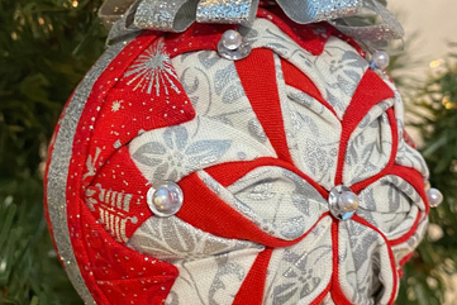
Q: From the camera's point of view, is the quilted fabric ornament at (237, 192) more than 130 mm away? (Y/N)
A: Y.
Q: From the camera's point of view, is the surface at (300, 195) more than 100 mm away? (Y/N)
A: Y.
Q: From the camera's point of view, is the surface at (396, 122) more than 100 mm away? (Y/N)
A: Y.
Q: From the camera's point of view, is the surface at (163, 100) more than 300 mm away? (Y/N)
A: N.
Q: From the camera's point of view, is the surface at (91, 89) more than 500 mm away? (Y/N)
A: N.
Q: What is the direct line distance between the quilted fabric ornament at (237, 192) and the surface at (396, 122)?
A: 4.5 cm.
